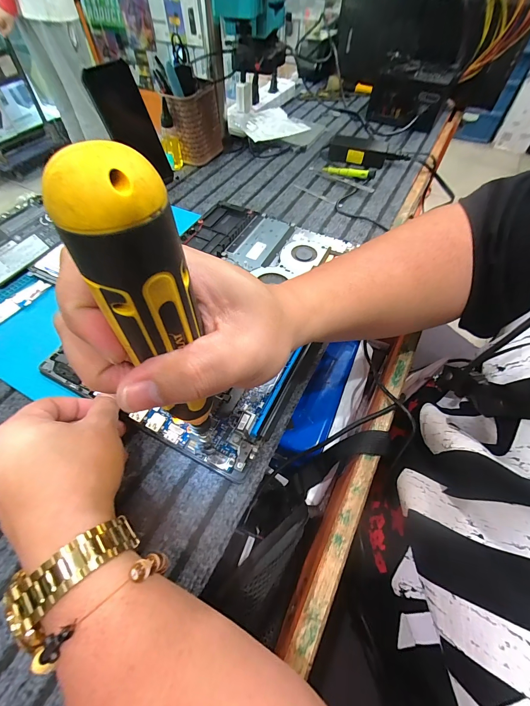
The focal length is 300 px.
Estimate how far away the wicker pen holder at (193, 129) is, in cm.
55.1
